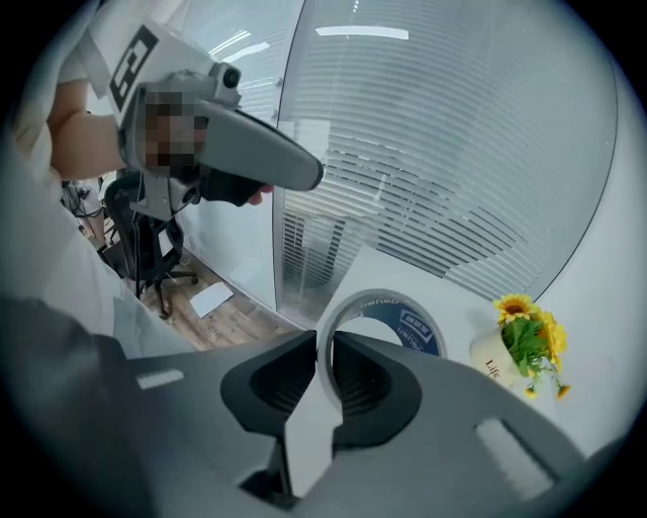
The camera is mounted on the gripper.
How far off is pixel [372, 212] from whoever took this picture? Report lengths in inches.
17.0
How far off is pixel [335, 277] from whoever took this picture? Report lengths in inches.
25.1
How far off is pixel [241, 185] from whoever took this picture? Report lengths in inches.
4.9
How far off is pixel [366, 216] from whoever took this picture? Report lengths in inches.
17.6
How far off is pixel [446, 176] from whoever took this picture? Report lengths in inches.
11.4
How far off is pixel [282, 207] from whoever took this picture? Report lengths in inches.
23.2
